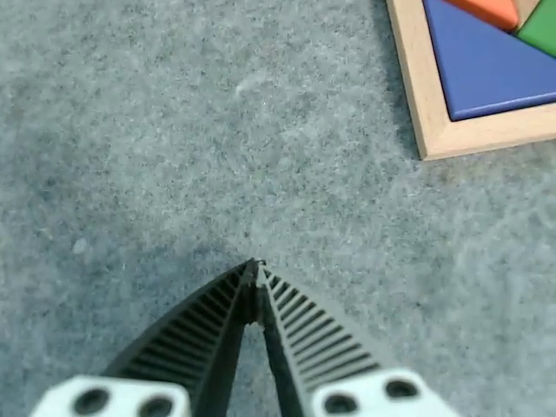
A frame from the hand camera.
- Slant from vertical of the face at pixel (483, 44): 88°
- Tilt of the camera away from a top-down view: 13°
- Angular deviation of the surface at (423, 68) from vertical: 76°
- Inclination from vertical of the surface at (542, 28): 89°
